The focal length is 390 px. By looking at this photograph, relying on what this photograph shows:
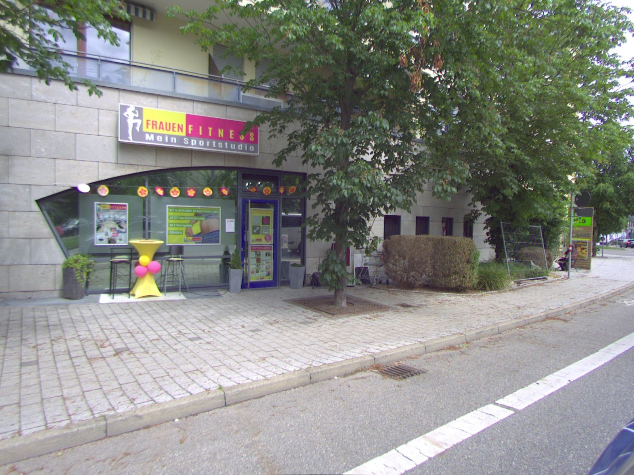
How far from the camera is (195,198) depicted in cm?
914

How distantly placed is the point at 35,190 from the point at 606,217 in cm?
3605

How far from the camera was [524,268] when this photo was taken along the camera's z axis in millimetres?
14684

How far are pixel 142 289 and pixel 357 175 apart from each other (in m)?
5.10

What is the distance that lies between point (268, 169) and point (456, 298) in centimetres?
549

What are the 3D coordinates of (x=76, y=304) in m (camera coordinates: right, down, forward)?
(-4.39, 1.18, 7.24)

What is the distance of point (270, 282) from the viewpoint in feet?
33.0

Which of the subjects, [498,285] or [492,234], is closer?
[498,285]

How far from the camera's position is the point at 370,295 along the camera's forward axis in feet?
30.7

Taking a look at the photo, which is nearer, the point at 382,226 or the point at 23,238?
the point at 23,238

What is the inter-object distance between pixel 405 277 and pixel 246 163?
4986 mm

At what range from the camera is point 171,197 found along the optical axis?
8920mm

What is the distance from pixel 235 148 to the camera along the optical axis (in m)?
9.11

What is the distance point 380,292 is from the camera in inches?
382

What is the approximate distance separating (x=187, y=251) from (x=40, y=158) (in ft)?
10.8

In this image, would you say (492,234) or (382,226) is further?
(492,234)

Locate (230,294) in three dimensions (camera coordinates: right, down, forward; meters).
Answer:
(-1.94, 1.22, 8.84)

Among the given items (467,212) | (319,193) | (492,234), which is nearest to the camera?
(319,193)

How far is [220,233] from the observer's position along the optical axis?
937 centimetres

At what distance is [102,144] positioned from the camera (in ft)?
26.6

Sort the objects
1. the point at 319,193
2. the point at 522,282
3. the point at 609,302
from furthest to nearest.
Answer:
the point at 522,282 > the point at 609,302 > the point at 319,193

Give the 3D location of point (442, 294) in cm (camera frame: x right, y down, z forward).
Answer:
(313, 136, 977)

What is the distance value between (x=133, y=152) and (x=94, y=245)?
2051mm
